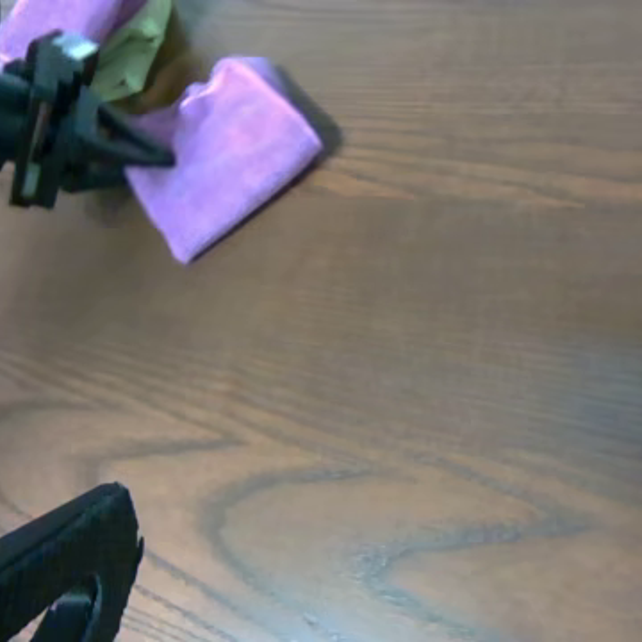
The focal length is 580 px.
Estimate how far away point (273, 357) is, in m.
0.35
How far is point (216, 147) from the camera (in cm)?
42.0
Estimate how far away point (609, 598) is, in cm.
24.6
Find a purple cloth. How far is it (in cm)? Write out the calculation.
Position in the image: (245, 143)
Endpoints: (142, 205), (288, 102)
Size in pixels = √((288 - 142)² + (205 - 102)²) = 179 px
Physical size ≈ 13.1 cm
Distance from the camera = focal length × physical size / size in pixels = 580 × 13.1 / 179 = 42.4 cm
